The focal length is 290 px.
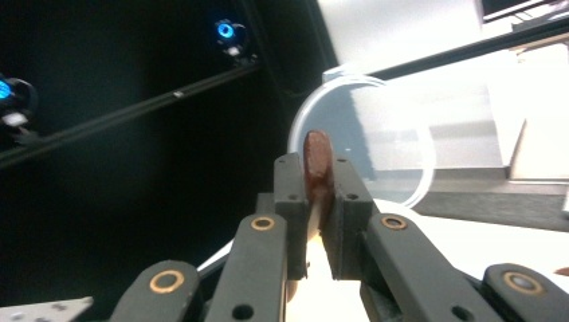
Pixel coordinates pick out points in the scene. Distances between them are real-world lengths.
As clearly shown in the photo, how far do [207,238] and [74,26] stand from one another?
0.963m

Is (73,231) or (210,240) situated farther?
(210,240)

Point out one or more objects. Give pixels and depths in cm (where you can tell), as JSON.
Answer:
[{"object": "round clear lid", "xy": [403, 134]}, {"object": "spoon", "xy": [318, 161], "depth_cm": 8.9}]

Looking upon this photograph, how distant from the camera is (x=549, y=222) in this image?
1.276m

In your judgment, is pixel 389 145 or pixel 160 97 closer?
pixel 389 145

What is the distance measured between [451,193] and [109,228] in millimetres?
1749

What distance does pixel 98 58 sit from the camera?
1.050 metres

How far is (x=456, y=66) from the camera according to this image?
1.480 metres

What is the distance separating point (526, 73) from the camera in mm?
1580

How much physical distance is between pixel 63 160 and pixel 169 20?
2.265 feet

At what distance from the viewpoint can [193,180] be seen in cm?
129.3

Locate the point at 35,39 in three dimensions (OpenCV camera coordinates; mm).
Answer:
(-800, -390, 933)

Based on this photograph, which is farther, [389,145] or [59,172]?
[59,172]

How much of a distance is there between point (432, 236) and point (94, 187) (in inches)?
42.84

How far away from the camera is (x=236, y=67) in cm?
145.5

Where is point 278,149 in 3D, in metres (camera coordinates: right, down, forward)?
(-0.031, -0.060, 1.609)

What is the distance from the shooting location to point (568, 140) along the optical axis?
1.606 m

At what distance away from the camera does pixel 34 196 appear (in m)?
0.934
